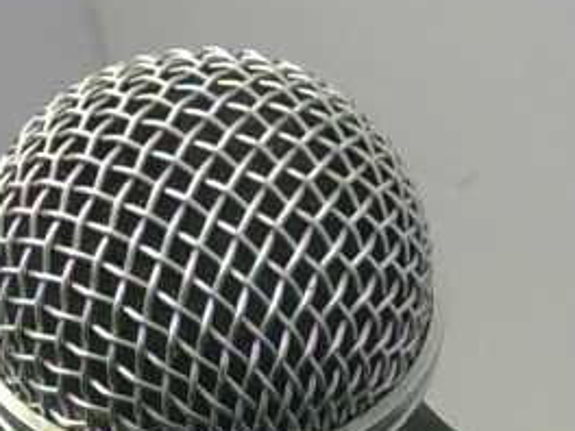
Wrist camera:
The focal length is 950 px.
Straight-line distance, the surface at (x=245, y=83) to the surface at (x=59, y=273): three centimetres.
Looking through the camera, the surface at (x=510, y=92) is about forty-two centimetres away.
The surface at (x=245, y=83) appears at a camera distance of nine centimetres.
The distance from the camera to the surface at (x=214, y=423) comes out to nine centimetres.
